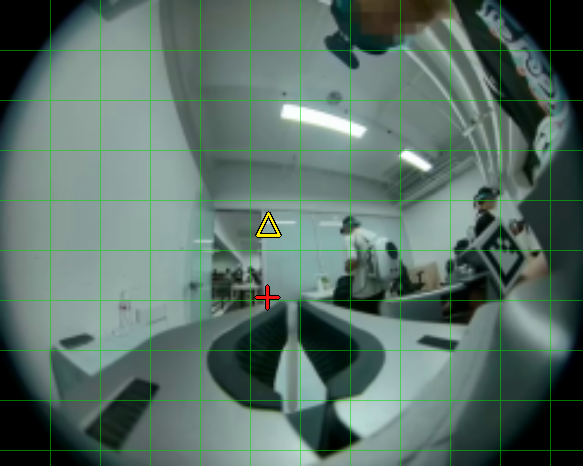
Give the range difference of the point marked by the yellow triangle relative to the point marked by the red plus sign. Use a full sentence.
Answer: The front-to-back separation from the point marked by the red plus sign back to the point marked by the yellow triangle is 1.4 ft.
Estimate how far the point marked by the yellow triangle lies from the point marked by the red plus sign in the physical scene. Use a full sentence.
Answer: As the crow flies, the point marked by the red plus sign to the point marked by the yellow triangle is 4.1 ft.
